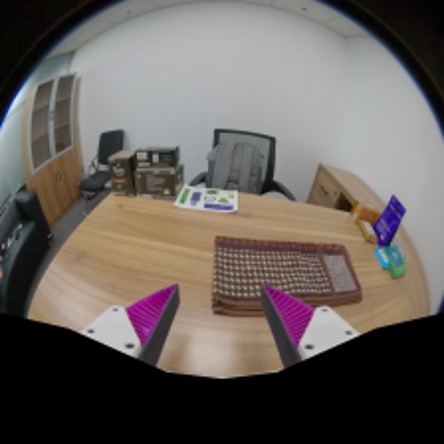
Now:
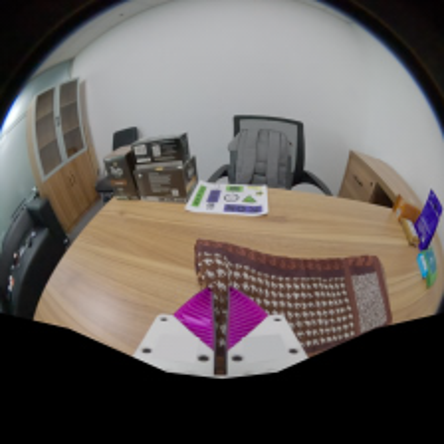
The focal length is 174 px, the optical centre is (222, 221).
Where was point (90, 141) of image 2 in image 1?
[77, 139]
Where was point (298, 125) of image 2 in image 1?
[271, 140]
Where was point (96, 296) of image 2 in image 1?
[103, 268]
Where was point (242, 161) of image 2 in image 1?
[219, 170]
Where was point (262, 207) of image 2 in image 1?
[233, 206]
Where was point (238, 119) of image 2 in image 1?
[218, 133]
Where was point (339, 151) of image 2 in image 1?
[310, 164]
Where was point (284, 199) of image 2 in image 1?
[251, 201]
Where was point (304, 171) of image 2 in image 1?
[273, 181]
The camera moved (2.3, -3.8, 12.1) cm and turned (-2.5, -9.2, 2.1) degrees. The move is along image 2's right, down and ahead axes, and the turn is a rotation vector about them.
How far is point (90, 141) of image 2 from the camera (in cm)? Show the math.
Same point in image 1: (77, 139)
Lens distortion: too large to triangulate
Estimated depth ≈ 151.0 cm
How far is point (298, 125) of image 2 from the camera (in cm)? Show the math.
Same point in image 1: (271, 140)
Lens distortion: too large to triangulate
Estimated depth ≈ 81.5 cm
